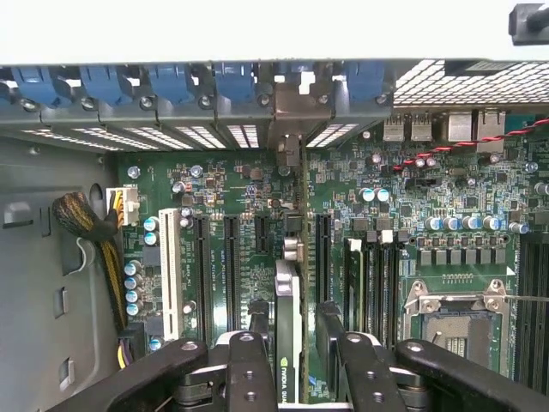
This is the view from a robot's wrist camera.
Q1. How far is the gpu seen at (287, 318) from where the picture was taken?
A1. 0.163 metres

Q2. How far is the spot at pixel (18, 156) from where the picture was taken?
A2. 0.144 metres

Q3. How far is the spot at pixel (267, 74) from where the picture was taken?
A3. 0.115 metres

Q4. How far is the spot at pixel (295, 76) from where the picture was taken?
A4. 0.116 metres

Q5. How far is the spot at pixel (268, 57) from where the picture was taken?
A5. 0.077 metres

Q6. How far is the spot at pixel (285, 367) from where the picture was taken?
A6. 0.165 metres

